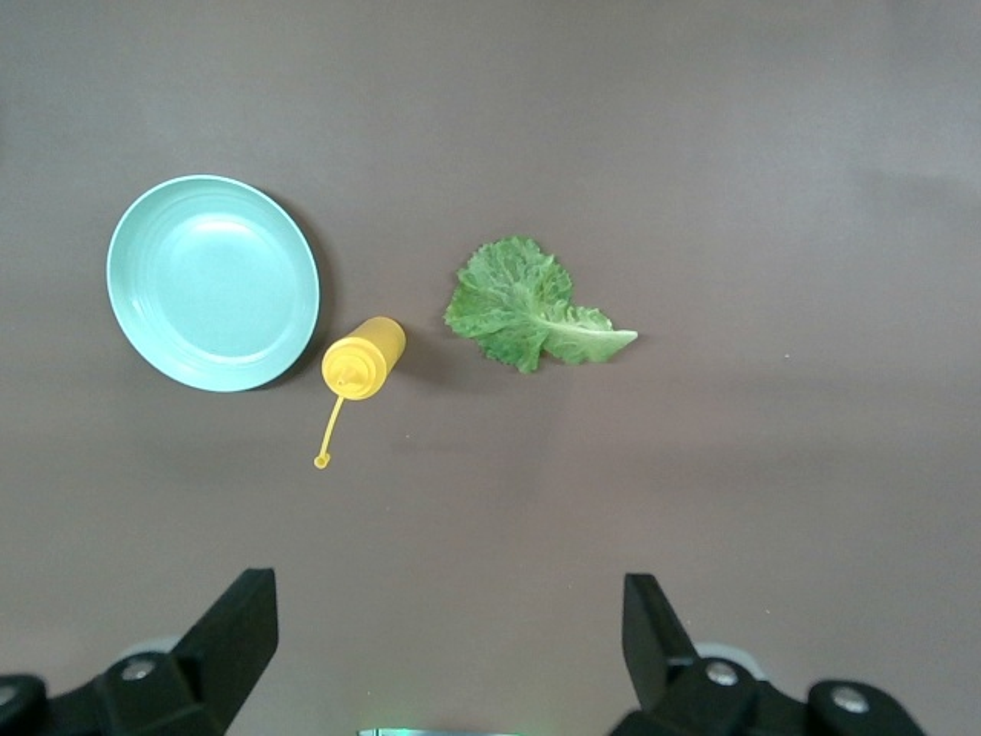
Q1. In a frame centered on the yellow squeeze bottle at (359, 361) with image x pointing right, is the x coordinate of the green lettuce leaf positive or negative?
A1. positive

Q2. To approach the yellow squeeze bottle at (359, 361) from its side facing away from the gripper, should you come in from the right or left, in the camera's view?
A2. left

